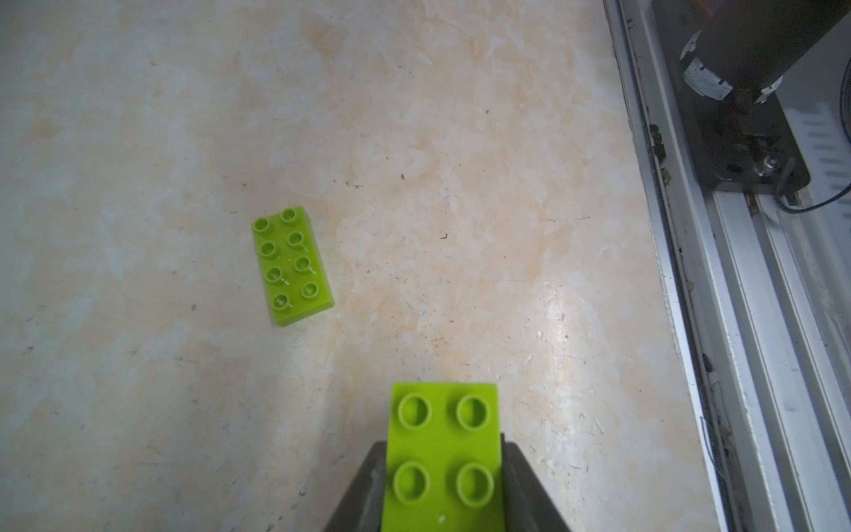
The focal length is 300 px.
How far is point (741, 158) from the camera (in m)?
0.206
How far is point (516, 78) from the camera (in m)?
0.236
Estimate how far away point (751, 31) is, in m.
0.194
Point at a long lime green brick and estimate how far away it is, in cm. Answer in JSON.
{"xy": [444, 447], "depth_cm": 8.0}
